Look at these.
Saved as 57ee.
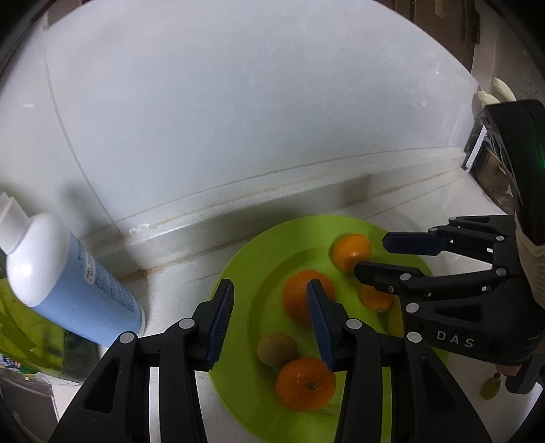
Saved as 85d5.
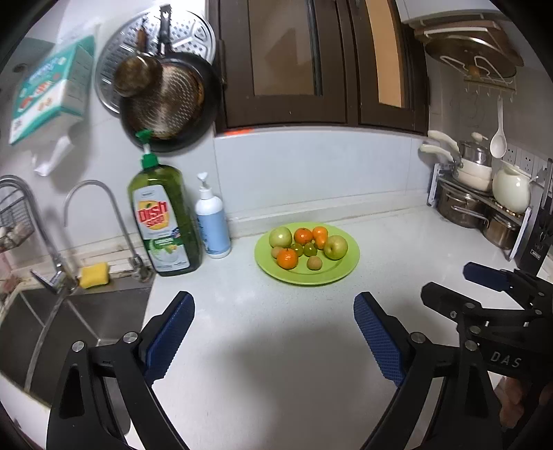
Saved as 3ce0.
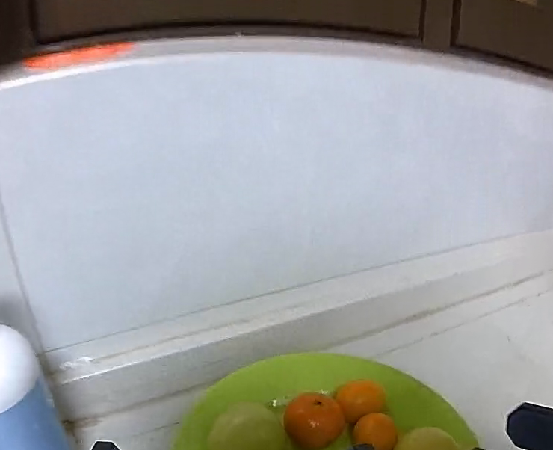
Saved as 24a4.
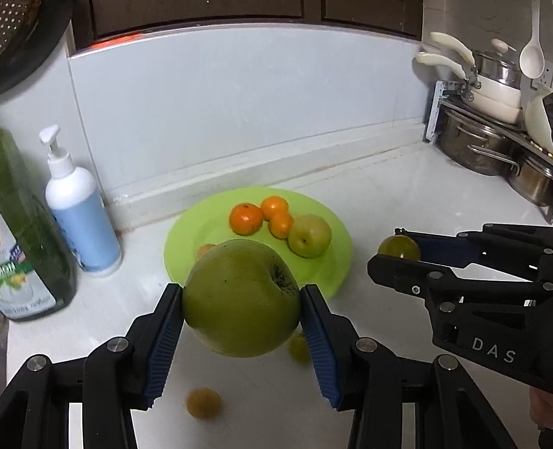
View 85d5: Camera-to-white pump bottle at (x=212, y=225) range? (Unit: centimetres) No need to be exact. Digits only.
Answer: 42
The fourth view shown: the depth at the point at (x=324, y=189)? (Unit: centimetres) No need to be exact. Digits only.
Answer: 46
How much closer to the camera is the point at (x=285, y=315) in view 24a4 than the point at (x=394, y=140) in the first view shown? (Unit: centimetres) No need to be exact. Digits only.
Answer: 12
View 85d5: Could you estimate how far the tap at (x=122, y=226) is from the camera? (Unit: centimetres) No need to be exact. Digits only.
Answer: 37
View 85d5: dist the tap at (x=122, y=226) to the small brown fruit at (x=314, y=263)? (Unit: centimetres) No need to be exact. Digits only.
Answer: 40
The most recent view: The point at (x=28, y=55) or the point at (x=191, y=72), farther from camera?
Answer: point at (x=191, y=72)
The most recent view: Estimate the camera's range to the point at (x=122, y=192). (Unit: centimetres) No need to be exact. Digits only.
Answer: 35
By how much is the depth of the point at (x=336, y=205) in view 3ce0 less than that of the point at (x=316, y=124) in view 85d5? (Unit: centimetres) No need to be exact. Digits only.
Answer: 16
